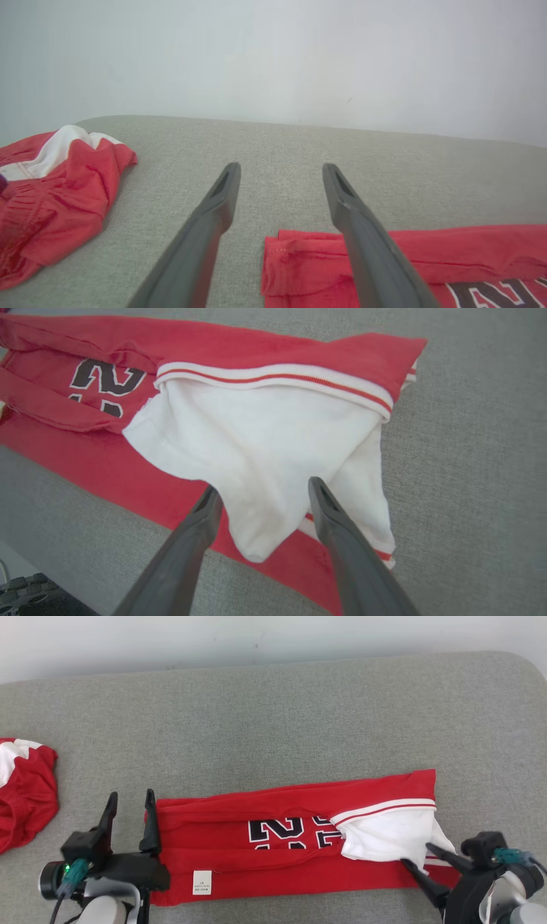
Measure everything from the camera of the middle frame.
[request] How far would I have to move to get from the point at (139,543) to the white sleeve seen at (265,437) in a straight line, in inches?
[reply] 4.7 inches.
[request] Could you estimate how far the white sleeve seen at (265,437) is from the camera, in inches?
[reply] 5.2 inches.
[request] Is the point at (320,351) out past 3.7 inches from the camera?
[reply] Yes.
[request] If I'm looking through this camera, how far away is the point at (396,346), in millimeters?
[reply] 132 millimeters.
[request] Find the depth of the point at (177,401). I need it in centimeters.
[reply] 13.6 centimeters.
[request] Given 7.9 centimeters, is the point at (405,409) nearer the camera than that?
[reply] No.
